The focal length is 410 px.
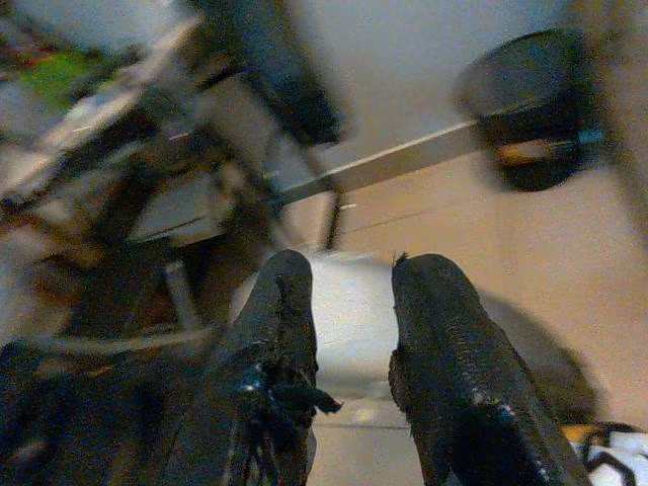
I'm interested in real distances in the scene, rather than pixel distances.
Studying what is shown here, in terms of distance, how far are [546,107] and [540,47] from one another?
0.425ft

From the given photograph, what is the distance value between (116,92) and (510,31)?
90.0cm

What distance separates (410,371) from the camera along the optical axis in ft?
0.245

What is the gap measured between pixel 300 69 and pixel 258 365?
1006 millimetres

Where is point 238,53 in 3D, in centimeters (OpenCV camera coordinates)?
(-20.2, -43.8, 96.5)

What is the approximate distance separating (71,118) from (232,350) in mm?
1182

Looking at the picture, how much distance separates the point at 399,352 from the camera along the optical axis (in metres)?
0.083

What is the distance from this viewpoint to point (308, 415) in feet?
0.214

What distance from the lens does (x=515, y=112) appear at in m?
0.910

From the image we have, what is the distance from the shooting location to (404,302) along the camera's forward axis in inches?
3.35

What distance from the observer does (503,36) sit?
915mm

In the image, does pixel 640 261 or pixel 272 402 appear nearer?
pixel 272 402

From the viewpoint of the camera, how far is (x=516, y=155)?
96.6 cm

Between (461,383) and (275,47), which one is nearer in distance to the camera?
(461,383)

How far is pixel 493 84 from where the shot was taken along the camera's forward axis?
94.3 cm

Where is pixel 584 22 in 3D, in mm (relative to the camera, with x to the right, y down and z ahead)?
(524, -431, 816)

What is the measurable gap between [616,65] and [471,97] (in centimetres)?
27.9

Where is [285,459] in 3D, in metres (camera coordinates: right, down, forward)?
(-0.006, 0.034, 0.062)

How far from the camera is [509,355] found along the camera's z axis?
6.5 centimetres

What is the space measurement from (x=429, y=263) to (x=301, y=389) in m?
0.042
